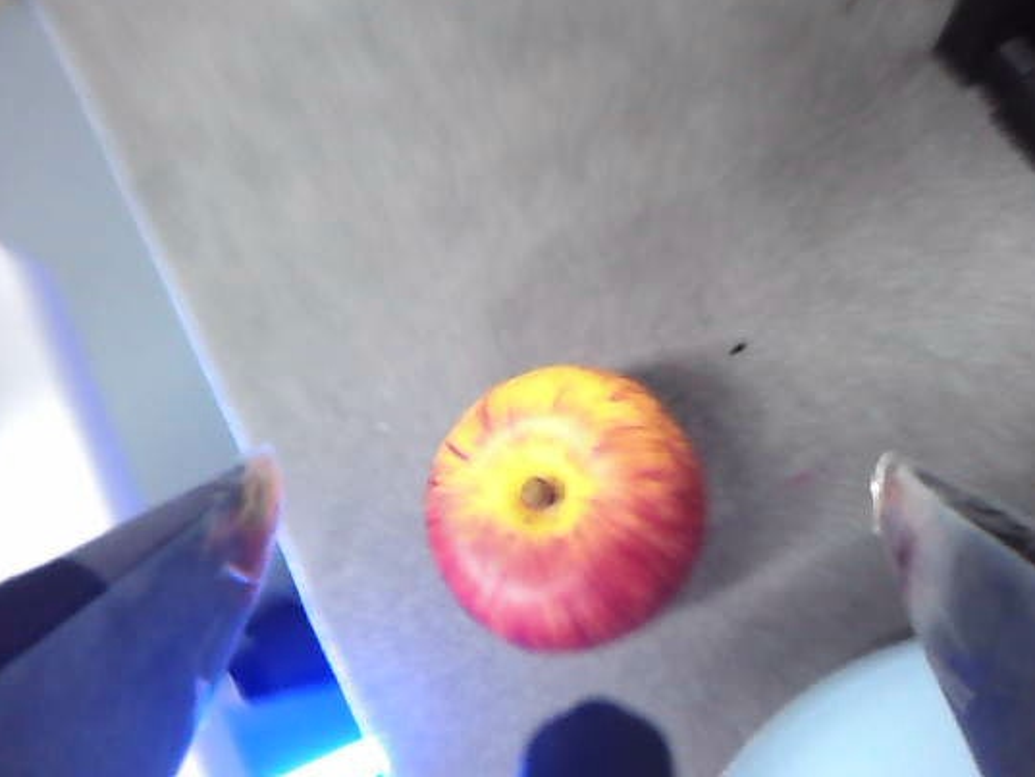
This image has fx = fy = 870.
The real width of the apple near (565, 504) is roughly 66 mm.
